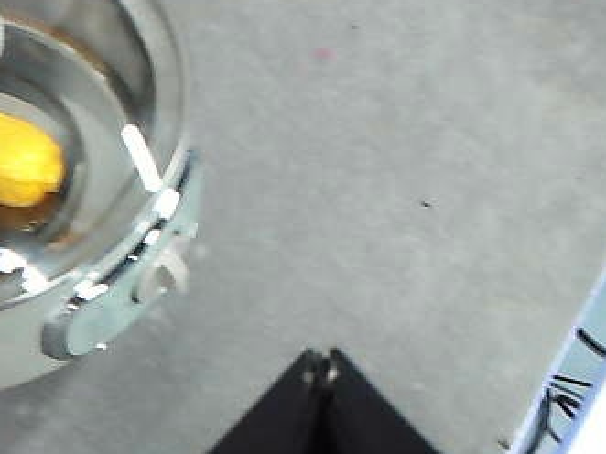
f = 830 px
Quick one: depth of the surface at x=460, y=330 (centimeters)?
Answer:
about 53.1 cm
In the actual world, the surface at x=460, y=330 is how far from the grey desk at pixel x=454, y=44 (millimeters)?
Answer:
about 223 mm
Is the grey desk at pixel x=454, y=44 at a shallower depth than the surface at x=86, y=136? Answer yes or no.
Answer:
no
